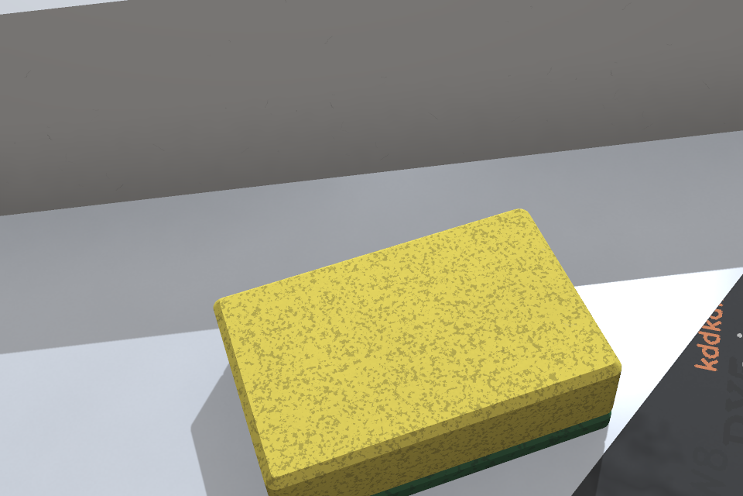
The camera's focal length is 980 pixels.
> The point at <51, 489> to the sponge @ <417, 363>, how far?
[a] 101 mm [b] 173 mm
[a]
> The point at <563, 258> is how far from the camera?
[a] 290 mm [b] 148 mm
[a]
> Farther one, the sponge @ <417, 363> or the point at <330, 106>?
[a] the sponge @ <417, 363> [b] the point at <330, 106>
[b]
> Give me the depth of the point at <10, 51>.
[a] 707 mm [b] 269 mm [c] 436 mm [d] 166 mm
[b]
